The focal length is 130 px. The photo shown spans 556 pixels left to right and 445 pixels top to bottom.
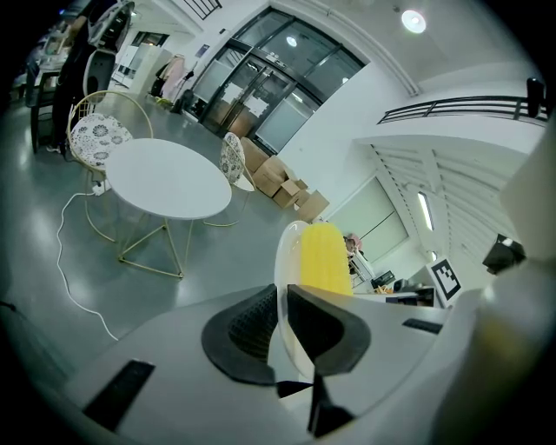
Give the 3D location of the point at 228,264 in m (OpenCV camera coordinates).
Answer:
(-0.432, 0.359, 1.048)

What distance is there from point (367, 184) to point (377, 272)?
11.654 ft

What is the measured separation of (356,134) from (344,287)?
3.926 m

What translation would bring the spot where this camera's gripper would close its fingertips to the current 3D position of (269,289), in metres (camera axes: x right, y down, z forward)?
(-0.016, 0.001, -0.011)

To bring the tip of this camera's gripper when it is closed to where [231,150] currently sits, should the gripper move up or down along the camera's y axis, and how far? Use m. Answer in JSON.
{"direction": "up", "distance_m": 0.579}

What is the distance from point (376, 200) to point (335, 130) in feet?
7.733

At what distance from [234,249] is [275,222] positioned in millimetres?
1050

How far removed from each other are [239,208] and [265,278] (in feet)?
3.195

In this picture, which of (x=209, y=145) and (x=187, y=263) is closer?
(x=187, y=263)

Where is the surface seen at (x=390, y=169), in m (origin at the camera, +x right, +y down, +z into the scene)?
(2.943, -1.400, 2.754)

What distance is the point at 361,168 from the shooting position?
3101 millimetres

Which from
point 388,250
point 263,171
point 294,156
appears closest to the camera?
point 263,171

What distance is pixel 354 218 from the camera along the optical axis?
3804mm

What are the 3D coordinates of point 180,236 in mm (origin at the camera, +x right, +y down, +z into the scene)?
(-776, 113, 882)

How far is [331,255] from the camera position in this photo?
0.422 feet

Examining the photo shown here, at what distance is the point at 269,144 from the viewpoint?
3.293 m

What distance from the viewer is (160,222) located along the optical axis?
0.803 meters

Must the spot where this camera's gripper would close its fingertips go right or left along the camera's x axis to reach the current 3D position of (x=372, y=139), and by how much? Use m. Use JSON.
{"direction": "right", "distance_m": 1.933}

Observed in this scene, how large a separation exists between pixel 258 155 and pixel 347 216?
308.6 cm

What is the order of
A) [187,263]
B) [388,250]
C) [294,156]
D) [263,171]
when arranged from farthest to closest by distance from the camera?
[388,250], [294,156], [263,171], [187,263]

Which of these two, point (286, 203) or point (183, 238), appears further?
point (286, 203)

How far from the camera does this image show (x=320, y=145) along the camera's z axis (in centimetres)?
294.5

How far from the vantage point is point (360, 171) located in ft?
10.358

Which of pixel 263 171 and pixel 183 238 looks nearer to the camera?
pixel 183 238

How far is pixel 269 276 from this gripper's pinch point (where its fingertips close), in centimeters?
128.1

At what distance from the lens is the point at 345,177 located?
3279 mm

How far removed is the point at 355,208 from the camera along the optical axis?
3655 millimetres
